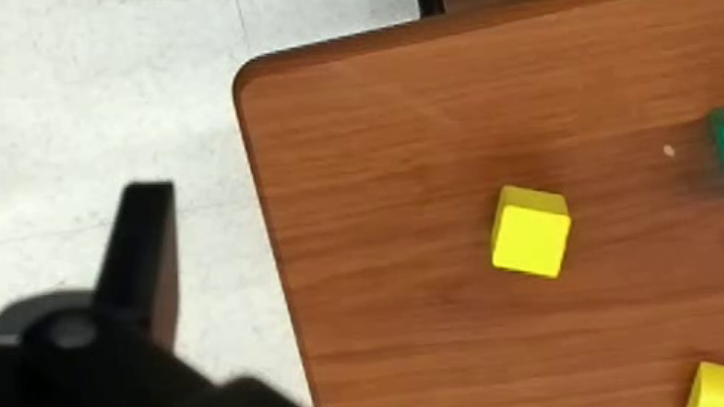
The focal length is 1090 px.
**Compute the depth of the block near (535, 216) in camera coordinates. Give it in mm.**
491 mm.

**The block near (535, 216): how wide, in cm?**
About 3.2 cm, judging by the image.

